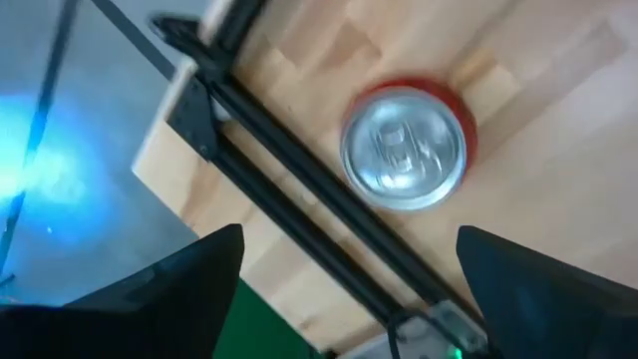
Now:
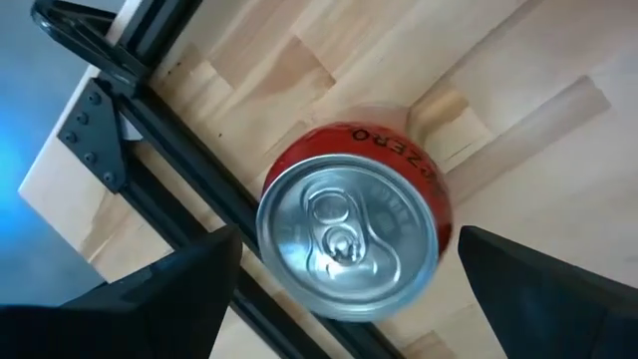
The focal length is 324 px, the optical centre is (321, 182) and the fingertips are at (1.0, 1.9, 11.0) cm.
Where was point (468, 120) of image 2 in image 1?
[497, 75]
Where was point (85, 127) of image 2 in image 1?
[185, 111]
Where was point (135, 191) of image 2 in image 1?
[224, 159]
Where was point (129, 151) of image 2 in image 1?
[217, 128]
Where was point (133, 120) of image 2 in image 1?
[221, 101]
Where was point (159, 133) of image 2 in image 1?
[242, 109]
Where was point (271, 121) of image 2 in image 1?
[330, 90]
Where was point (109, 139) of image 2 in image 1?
[203, 119]
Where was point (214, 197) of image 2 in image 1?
[288, 158]
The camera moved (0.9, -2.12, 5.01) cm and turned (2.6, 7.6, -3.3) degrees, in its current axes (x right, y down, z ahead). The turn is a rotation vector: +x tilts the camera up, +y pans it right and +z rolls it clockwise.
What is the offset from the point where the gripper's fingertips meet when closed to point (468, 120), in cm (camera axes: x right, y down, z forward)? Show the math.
In image 1: (497, 75)
Lens distortion: small, but the shift is too small to rely on once the turn is undone
Estimated depth ≈ 18.2 cm
Right of the camera = (x - centre x) · depth / focal length = (468 - 321) · 18.2 / 324 = 8.3 cm
Down from the camera = (y - centre y) · depth / focal length = (120 - 182) · 18.2 / 324 = -3.5 cm
Offset = (right, down, depth) - fingertips = (8.3, -3.5, 18.2) - (1.0, 1.9, 11.0) = (7.3, -5.4, 7.2) cm
Between the fingers? no
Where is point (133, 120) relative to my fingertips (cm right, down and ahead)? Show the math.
In image 1: (221, 101)
Lens distortion: small
Without the rotation = (221, 101) rotated by (-2.6, -7.6, 3.3) degrees = (178, 106)
Parallax in x = 178 - 133 = 45 px
Pixels from centre = 178 - 321 = -143 px
Depth = (focal length · move right - pixels from centre · move ahead) / parallax = (324 · 0.9 - (-143) · 5.01) / 45 = (291.6 - (-716.43)) / 45 = 1008.03 / 45 = 22.4 cm
Right of the camera ≈ -13.2 cm
Down from the camera ≈ -4.4 cm
Offset = (right, down, depth) - fingertips = (-13.2, -4.4, 22.4) - (1.0, 1.9, 11.0) = (-14.2, -6.3, 11.4) cm
Between the fingers? no
